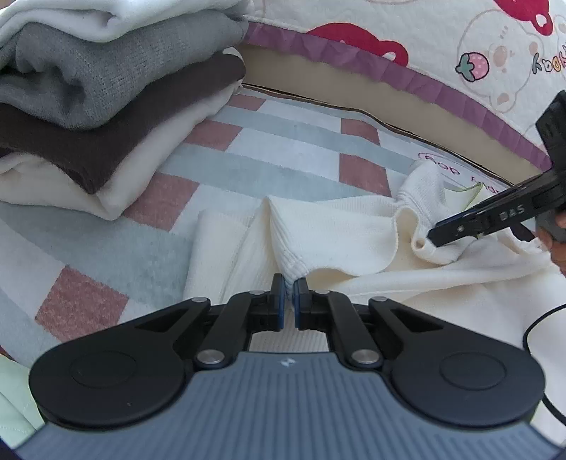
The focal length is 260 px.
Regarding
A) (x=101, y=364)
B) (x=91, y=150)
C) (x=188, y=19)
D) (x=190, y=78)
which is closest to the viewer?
(x=101, y=364)

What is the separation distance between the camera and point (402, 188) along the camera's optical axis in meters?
0.27

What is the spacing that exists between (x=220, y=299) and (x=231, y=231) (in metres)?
0.06

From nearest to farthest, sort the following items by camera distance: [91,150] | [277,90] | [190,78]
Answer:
[91,150] < [190,78] < [277,90]

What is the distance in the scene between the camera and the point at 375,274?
175mm

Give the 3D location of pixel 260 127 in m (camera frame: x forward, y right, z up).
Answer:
(0.357, -0.037, 0.130)

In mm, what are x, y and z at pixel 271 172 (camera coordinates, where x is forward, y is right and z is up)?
(285, -17, 51)

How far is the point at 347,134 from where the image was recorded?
39.8cm

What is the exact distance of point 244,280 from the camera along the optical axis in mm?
167

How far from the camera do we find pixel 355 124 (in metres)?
0.43

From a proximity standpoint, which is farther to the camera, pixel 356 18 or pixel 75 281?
pixel 356 18

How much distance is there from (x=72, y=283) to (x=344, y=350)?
0.652 feet

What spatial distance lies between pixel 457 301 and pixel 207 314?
199 millimetres

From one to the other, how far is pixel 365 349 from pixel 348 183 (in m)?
0.26

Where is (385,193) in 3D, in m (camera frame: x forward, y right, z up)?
(0.302, 0.119, 0.031)

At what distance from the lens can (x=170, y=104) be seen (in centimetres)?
21.3

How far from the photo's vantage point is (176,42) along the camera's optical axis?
0.16 m

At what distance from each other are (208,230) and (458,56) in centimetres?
51.9

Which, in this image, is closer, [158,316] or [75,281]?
[158,316]

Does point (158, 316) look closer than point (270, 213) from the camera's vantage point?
Yes

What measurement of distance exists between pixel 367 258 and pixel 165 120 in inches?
8.48

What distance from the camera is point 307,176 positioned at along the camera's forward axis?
295 millimetres

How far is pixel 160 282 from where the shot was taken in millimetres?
171
